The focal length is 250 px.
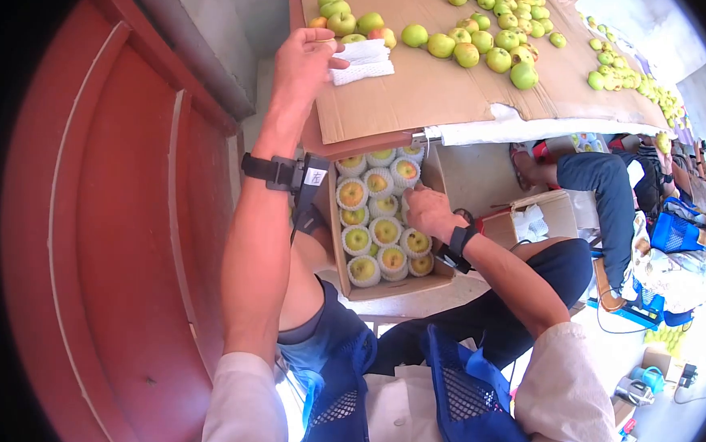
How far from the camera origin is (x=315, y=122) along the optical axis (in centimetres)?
42.2

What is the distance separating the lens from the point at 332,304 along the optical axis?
0.41 m

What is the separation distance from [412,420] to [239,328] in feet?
0.77

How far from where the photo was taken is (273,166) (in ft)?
0.80

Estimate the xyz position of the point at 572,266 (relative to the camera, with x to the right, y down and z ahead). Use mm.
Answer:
(370, 73, 290)

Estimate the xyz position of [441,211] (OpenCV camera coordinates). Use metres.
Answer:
(0.163, -0.019, 0.436)

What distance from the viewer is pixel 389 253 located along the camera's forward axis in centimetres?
64.8

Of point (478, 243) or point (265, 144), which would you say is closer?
point (265, 144)

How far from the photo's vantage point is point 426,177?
67.4 centimetres

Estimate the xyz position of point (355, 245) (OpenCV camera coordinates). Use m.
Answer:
(0.006, 0.064, 0.639)

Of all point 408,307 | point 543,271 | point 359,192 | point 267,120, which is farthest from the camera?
point 408,307

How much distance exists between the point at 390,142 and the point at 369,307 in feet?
1.83

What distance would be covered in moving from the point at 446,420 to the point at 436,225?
0.999 feet

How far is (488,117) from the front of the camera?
1.394ft

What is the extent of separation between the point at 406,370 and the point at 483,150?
795mm

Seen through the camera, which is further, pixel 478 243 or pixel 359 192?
pixel 359 192

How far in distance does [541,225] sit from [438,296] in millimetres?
461

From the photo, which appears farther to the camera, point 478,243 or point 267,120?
point 478,243

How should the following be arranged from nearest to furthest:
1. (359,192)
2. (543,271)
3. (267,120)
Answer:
(267,120), (543,271), (359,192)

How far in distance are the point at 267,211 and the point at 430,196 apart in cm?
32.3

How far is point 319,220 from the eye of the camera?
0.78m

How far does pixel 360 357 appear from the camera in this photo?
38.5 cm

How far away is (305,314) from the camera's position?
0.35 metres
